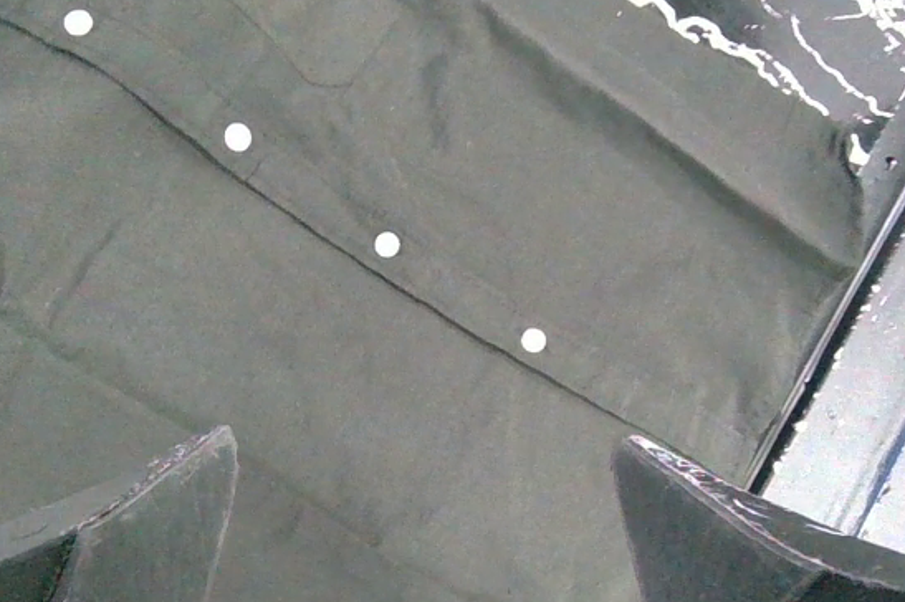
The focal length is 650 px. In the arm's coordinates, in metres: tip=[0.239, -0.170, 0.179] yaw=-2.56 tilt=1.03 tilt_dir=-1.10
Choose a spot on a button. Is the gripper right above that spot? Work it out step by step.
Button: at (387, 245)
Where the gripper would land: (367, 460)
Error right in the picture ~ 0.008 m
Error up in the picture ~ 0.106 m
Picture right, in the arm's axes = (cos(yaw), sin(yaw)) = (cos(-2.56), sin(-2.56)) = (-0.836, -0.549)
Picture up, in the arm's axes = (-sin(yaw), cos(yaw)) = (0.549, -0.836)
Move = error right * picture right + error up * picture up = 0.008 * (-0.836, -0.549) + 0.106 * (0.549, -0.836) = (0.052, -0.093) m
Goal = tip + move = (0.239, -0.170) + (0.052, -0.093) = (0.291, -0.263) m
Length of the move = sqrt(0.052**2 + (-0.093)**2) = 0.107 m
Lined up (within 0.02 m)? 0.107 >= 0.02, so no
